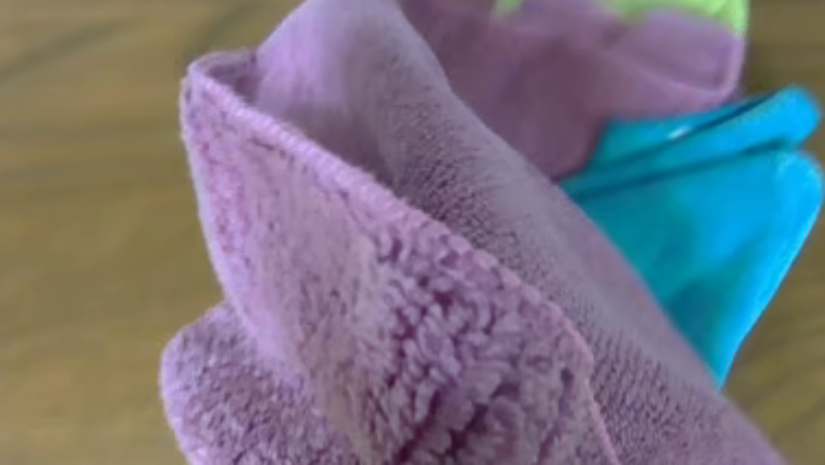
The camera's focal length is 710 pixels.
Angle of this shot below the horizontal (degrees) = 75
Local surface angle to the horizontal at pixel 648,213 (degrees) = 5
